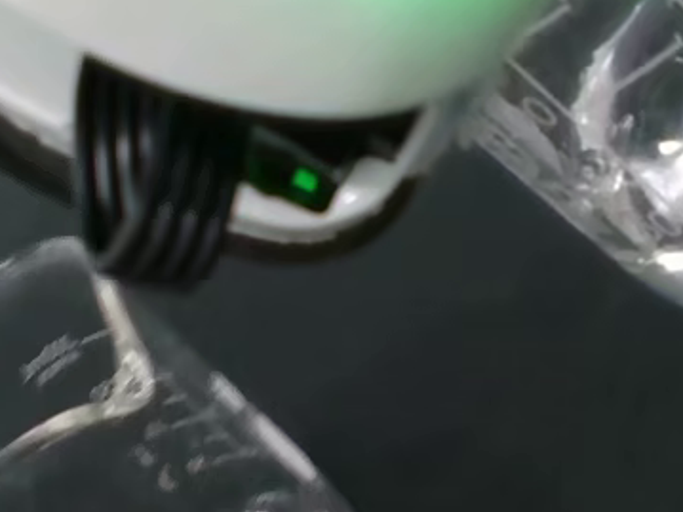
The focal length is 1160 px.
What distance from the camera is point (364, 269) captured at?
35.2 cm

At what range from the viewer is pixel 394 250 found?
1.149ft

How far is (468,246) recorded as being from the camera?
333 mm

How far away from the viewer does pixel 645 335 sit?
27.6 cm

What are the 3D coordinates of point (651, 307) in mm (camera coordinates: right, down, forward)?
(75, 12, 281)

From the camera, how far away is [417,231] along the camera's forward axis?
350 mm

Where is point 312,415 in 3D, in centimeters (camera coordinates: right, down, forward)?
(-0.8, 4.4, 32.0)

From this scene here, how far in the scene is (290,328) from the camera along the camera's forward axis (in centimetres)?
35.2

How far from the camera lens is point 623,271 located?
29.3 centimetres

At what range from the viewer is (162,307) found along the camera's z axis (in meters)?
0.40

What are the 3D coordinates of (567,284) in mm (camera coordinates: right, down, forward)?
(59, 7, 301)

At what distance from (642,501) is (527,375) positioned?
0.166 feet

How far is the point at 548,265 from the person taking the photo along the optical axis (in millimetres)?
310

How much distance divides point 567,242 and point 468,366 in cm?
4.4

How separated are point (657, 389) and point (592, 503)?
3.1cm

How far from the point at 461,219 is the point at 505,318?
4.7cm

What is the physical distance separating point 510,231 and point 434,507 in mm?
88
